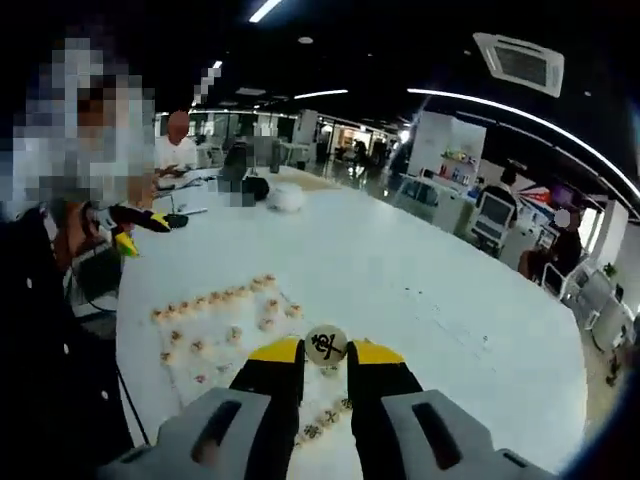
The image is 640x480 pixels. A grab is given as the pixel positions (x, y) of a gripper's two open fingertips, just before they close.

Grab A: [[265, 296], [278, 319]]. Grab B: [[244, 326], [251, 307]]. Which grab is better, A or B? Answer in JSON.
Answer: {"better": "A", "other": "misses"}

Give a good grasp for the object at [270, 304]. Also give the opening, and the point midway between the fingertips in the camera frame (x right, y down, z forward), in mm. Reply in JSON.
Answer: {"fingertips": [[260, 307], [284, 307]], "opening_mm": 42, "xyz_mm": [-94, 116, 352]}

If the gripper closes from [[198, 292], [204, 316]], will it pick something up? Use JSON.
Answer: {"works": true}

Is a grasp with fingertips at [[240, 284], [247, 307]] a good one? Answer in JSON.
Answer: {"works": false, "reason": "slips"}

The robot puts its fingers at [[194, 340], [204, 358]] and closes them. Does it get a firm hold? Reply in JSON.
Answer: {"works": true}

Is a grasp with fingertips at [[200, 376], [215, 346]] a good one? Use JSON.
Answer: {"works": false, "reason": "misses"}

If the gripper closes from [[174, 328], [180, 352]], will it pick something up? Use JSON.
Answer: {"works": true}

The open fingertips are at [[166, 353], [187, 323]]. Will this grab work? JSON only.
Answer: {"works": false, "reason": "blocked"}

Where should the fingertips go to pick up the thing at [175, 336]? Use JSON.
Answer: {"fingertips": [[166, 344], [188, 333]]}

